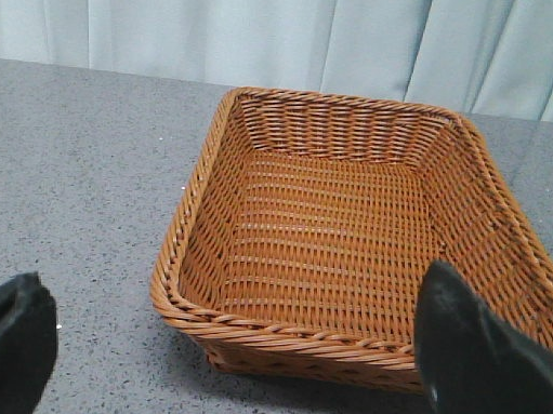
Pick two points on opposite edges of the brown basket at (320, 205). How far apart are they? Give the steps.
Actual size ~ 24.1 cm
Edge pixels: (172, 221), (552, 262)
Apparent size = sqrt((552 - 172)**2 + (262 - 221)**2) = 382 px
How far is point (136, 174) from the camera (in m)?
0.51
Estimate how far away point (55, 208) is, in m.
0.45
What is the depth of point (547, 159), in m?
0.62
